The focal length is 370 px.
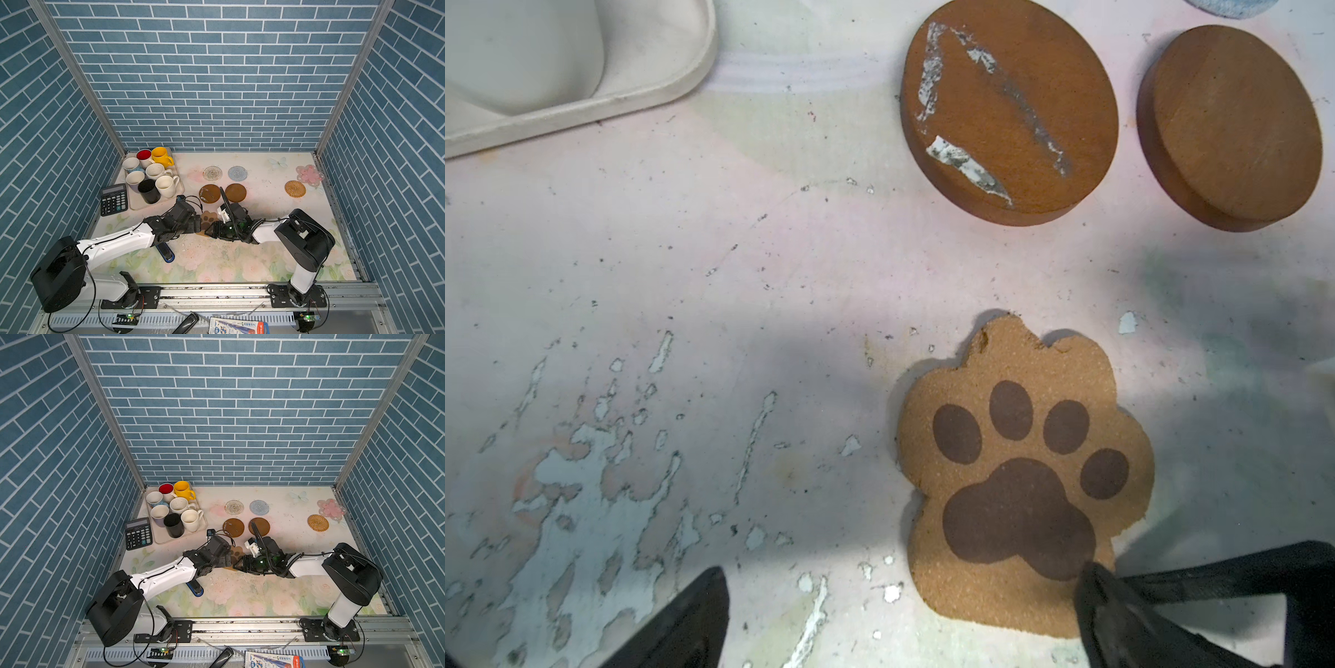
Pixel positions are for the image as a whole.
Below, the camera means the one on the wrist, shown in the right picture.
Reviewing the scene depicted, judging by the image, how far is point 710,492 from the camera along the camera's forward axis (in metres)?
0.139

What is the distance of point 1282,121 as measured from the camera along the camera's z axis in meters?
0.209

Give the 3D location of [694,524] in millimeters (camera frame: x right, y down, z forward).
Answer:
(-72, 66, 136)

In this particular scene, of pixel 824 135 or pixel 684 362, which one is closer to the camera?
pixel 684 362

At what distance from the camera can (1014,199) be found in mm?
175

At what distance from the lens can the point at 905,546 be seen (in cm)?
14.6

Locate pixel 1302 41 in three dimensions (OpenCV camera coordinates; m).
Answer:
(0.256, -0.168, 0.238)

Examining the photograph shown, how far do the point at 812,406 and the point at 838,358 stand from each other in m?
0.021

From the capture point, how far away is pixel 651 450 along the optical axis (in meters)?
0.139

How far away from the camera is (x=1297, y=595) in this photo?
118mm

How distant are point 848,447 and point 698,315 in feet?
0.251

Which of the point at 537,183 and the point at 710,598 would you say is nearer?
the point at 710,598

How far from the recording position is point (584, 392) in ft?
0.458

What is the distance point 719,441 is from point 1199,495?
21.8 cm

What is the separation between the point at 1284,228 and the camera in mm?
209

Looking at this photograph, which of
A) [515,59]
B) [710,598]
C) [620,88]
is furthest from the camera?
[620,88]

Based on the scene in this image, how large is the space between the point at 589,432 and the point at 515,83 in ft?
0.380
